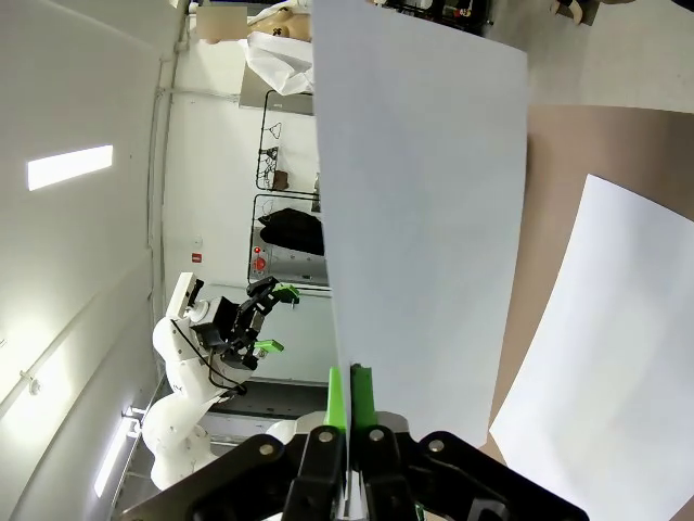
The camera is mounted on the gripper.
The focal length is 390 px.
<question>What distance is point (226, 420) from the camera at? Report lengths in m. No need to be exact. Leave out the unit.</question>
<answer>4.4</answer>
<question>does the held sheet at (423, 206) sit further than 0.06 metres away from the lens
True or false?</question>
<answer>True</answer>
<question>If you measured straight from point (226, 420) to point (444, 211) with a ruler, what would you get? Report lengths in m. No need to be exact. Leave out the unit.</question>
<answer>4.8</answer>
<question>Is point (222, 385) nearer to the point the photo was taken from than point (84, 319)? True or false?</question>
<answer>True</answer>
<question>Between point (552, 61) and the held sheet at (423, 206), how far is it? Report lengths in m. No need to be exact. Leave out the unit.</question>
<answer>1.9</answer>
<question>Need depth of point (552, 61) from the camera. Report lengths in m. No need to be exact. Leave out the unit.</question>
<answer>1.5</answer>
